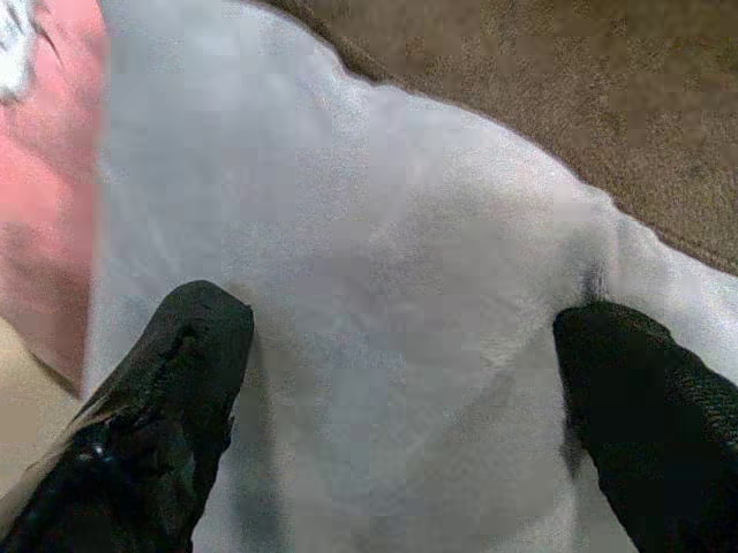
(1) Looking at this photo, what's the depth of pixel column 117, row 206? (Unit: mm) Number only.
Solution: 132
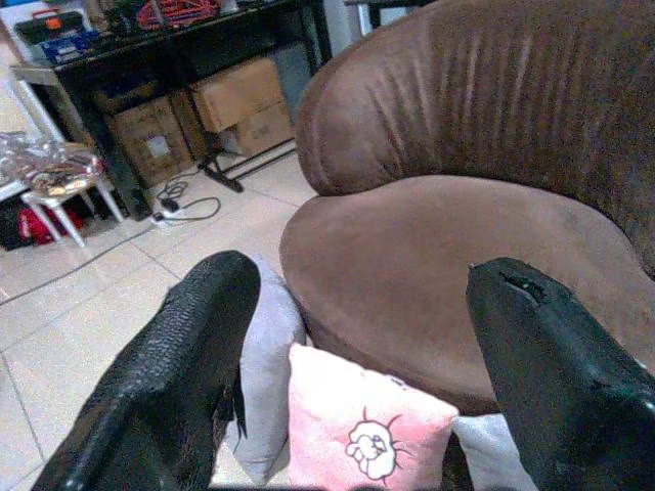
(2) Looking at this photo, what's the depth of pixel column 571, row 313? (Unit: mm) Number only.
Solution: 70
